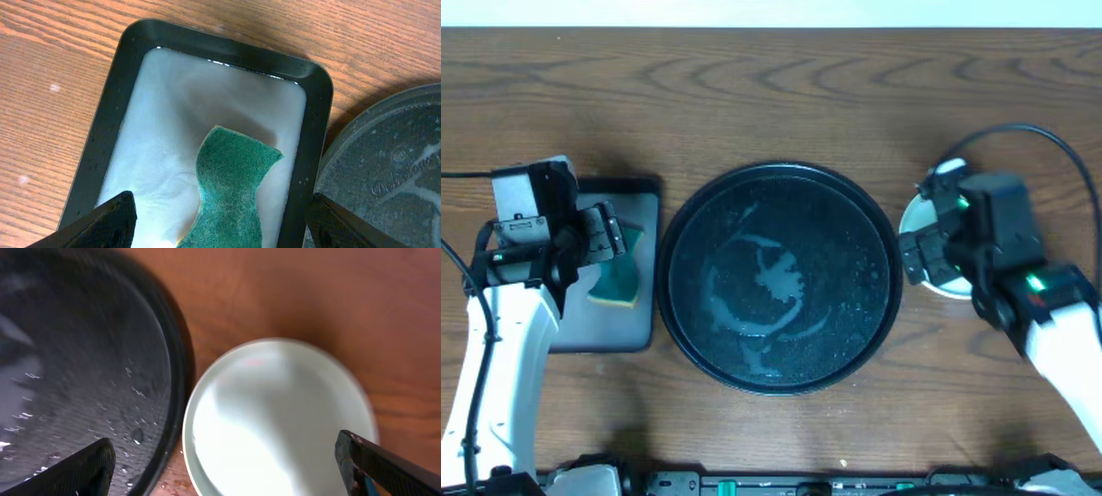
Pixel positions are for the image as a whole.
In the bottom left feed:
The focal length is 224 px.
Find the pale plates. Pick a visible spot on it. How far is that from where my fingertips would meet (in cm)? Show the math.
Where the fingertips would meet: at (218, 453), depth ~ 9.5 cm
Pale plates: at (276, 420), depth ~ 23.9 cm
Ahead = object depth - fingertip depth = 23.9 - 9.5 = 14.4 cm
Right of the fingertips ~ 6.2 cm
Down from the fingertips ~ 1.7 cm
Total distance = sqrt(ahead**2 + right**2 + down**2) = sqrt(14.4**2 + 6.2**2 + 1.7**2) = 15.8 cm
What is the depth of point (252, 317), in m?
0.266
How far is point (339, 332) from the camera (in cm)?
27.5
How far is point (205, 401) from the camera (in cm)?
23.0
